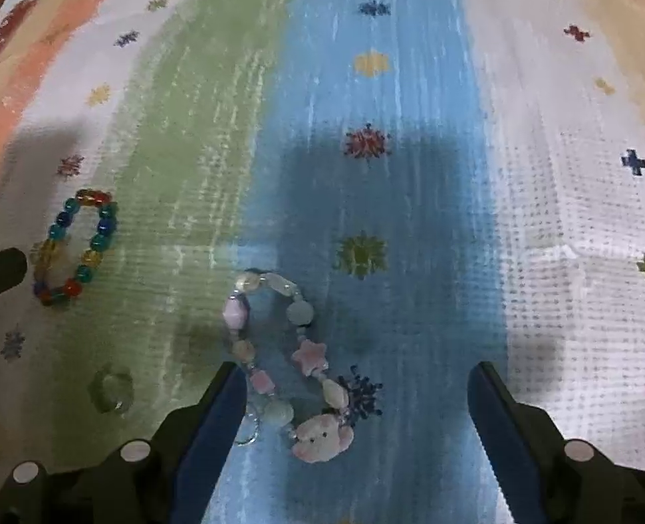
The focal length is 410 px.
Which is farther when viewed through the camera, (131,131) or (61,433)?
(131,131)

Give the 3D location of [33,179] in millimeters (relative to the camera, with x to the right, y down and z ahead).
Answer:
(-200, -57, 225)

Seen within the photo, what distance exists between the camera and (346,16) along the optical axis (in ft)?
0.76

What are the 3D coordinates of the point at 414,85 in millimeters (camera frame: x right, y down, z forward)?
(48, -95, 201)

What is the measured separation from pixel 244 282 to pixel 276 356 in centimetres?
3.5

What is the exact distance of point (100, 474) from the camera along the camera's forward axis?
0.07 meters

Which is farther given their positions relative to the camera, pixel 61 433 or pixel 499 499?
pixel 61 433

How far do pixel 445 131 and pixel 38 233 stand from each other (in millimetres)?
240

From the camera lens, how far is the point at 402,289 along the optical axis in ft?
0.53

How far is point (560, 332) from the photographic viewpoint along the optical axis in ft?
0.47

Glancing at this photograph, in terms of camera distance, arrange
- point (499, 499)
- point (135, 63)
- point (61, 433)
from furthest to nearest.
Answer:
point (135, 63)
point (61, 433)
point (499, 499)

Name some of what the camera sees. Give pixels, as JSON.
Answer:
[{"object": "pastel charm bracelet", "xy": [286, 365]}, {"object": "small wire ring", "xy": [250, 431]}]

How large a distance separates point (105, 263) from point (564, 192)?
228 millimetres

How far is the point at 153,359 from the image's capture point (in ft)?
0.54

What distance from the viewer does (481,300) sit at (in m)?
0.15

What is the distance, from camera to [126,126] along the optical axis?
225 millimetres

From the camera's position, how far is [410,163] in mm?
183

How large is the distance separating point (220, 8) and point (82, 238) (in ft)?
0.64
